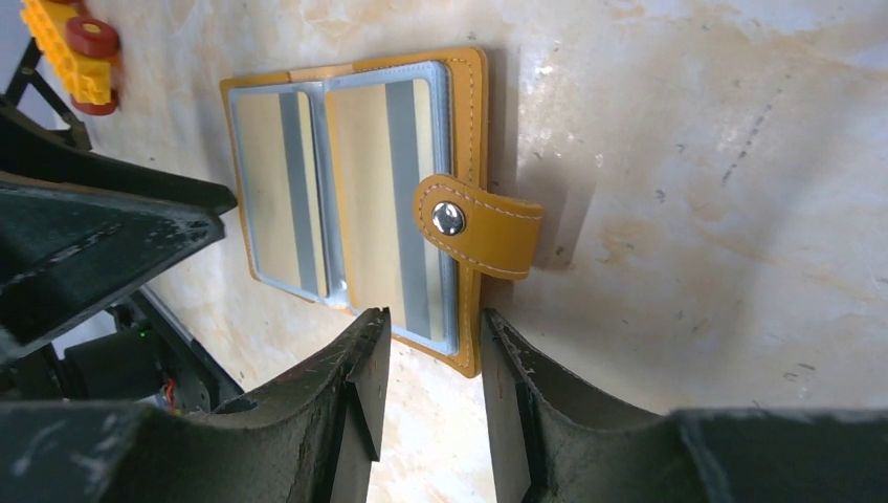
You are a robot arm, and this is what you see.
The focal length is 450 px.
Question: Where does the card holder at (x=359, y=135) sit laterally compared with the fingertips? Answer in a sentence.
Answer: The arm's lateral step to align the jaws with the card holder at (x=359, y=135) is 1.0 inches to the left.

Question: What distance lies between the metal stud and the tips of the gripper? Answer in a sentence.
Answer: From the end effector fingertips to the metal stud it is 1.5 inches.

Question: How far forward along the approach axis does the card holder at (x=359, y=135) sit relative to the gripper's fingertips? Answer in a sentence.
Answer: The remaining forward travel before the fingers are even with the card holder at (x=359, y=135) is 2.1 inches.

